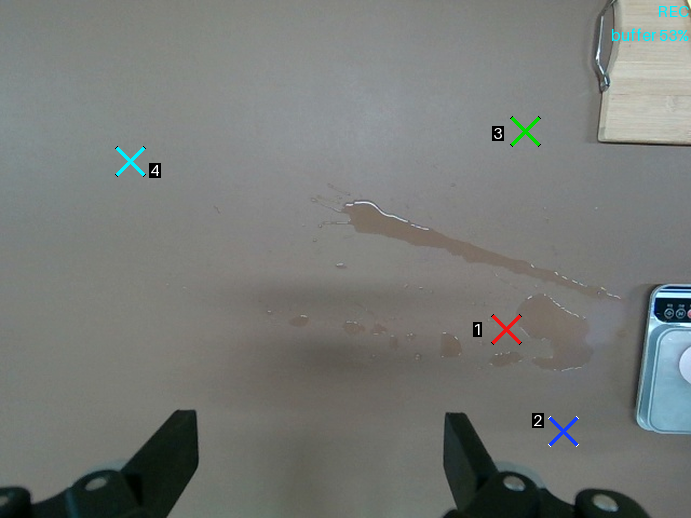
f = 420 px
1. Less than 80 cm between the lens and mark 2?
Yes.
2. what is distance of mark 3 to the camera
About 52.3 cm.
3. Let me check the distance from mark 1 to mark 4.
About 54.9 cm.
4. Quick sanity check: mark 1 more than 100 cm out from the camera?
No.
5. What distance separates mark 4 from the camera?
About 54.3 cm.
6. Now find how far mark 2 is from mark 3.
About 41.8 cm.
